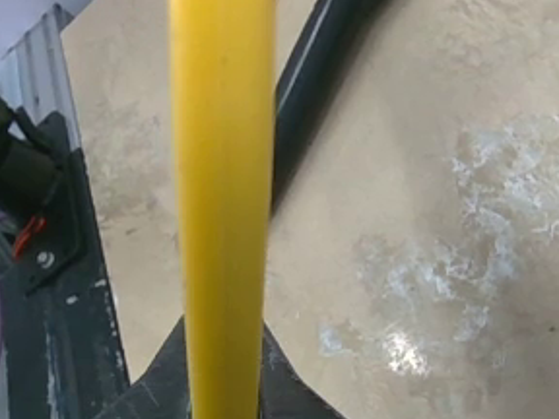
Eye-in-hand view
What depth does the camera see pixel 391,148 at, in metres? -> I'd say 0.463 m.
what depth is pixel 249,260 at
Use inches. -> Approximately 2.6 in.
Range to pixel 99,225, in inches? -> 24.0 in or so.
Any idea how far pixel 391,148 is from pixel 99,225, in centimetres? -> 26.1 cm
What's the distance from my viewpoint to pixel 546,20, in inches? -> Roughly 17.3 in from the viewpoint.
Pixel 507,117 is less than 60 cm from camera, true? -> Yes.
